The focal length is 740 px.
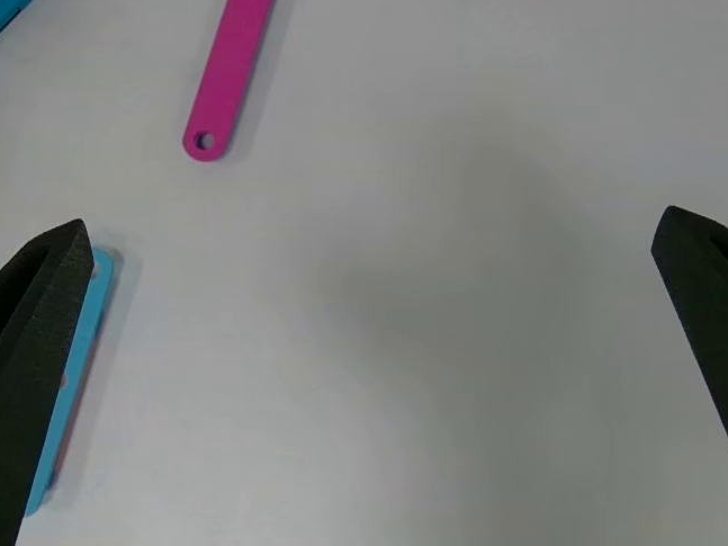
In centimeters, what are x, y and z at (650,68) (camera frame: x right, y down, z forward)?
(13.6, -9.8, 35.7)

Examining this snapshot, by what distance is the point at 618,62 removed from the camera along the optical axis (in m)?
0.357

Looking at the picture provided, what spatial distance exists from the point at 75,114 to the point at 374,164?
0.145 m

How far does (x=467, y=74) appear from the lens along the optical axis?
13.91 inches

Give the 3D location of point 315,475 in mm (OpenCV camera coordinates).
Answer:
(-22, 88, 317)

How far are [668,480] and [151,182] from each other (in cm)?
26.6

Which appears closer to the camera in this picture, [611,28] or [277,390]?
[277,390]

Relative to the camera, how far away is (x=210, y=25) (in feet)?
1.159

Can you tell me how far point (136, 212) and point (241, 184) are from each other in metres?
0.051

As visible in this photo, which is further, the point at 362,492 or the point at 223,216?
the point at 223,216

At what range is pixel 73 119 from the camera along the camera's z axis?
343 millimetres

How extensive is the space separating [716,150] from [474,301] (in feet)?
0.444

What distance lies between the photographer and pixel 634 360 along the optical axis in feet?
1.088

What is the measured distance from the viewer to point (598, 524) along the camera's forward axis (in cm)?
31.8

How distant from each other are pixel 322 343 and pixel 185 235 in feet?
0.265

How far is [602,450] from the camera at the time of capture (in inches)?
12.74

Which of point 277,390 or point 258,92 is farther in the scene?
point 258,92

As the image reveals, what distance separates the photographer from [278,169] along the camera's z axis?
0.342m

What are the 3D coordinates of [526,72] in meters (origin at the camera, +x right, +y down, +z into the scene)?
(0.076, -0.096, 0.354)

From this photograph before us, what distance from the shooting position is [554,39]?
1.173 feet

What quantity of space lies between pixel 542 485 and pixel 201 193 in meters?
0.200
